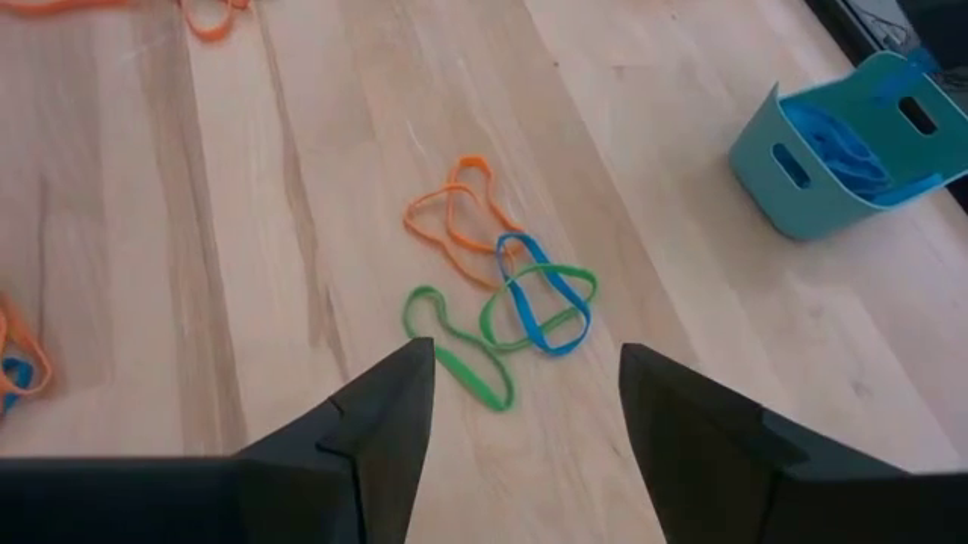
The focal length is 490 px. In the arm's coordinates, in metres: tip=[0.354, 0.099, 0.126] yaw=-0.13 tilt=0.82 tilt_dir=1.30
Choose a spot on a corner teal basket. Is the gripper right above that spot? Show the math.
Corner teal basket: at (811, 206)
Going straight down, the gripper lands at: (467, 437)
Offset right in the picture ≈ 0.208 m
Offset up in the picture ≈ 0.138 m
Picture right, in the arm's axes = (cos(yaw), sin(yaw)) = (cos(-0.13), sin(-0.13)) = (0.992, -0.130)
Picture up, in the arm's axes = (-sin(yaw), cos(yaw)) = (0.130, 0.992)
Move = offset right × picture right + offset up × picture up = 0.208 × (0.992, -0.130) + 0.138 × (0.130, 0.992) = (0.224, 0.110) m
New position = tip + move = (0.354, 0.099) + (0.224, 0.110) = (0.578, 0.209) m
Length of the move = √(0.224² + 0.110²) = 0.250 m
Lined up (within 0.02 m)? 0.250 ≥ 0.02, so no
